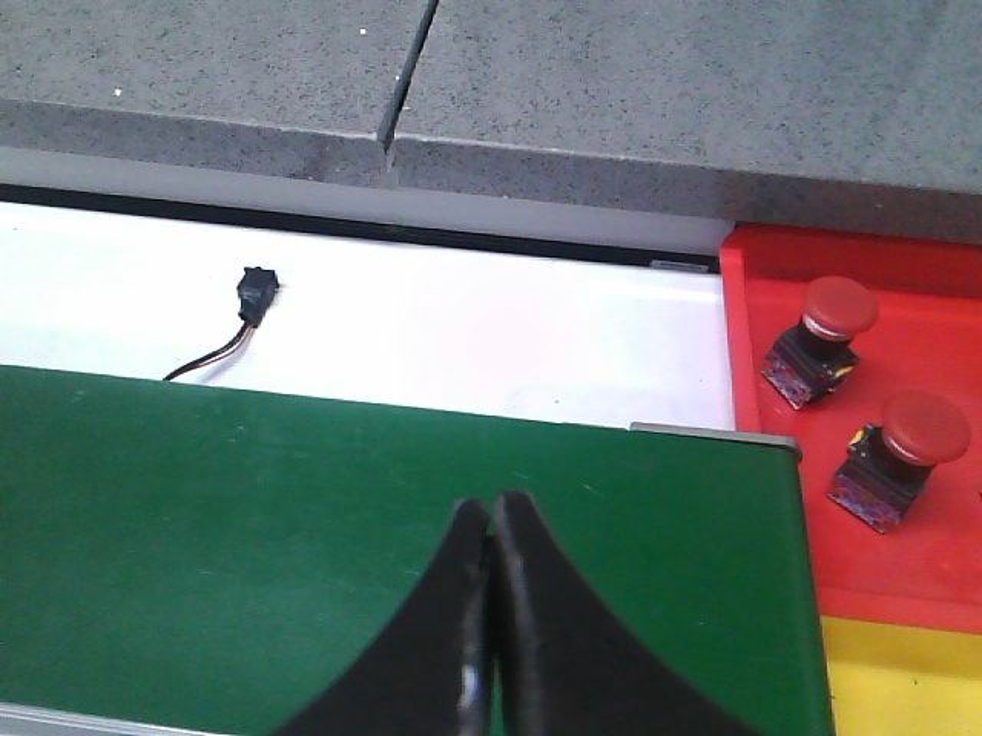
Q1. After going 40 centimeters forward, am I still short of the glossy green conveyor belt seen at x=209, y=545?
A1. nope

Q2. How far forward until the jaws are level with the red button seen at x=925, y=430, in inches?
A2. 8.5 inches ahead.

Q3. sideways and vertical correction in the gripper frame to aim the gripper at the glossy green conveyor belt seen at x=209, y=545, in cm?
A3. You'd move 12.0 centimeters to the left and 11.7 centimeters down.

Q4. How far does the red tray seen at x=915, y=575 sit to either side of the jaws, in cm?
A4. Best guess: 21.0 centimeters to the right.

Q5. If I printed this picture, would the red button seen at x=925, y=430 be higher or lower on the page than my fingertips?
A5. The red button seen at x=925, y=430 is higher in the picture.

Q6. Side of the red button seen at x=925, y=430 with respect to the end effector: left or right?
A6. Right, judging by the image.

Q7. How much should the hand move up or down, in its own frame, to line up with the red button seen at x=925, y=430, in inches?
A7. In the gripper frame, the vertical correction needed to align with the red button seen at x=925, y=430 is 3.3 inches down.

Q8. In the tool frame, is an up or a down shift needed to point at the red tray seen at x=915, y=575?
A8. For pointing at the red tray seen at x=915, y=575, the required vertical shift in the gripper's frame is down.

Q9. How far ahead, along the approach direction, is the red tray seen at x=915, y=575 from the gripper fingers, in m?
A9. The red tray seen at x=915, y=575: 0.222 meters.

